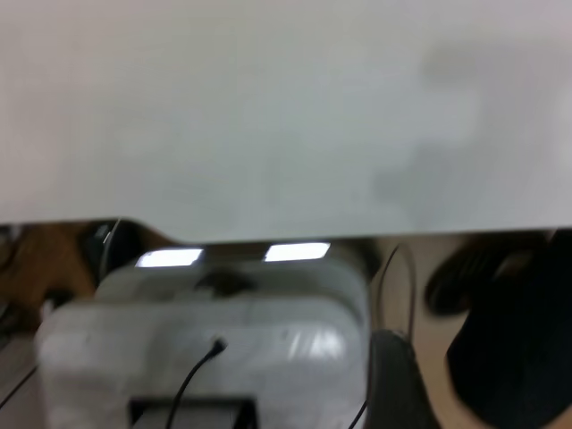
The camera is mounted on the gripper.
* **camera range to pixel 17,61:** 17.5 inches
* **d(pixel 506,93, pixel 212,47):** 8.6 inches
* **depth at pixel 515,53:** 15.1 inches
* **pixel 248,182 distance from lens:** 17.3 inches
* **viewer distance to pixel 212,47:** 16.4 inches
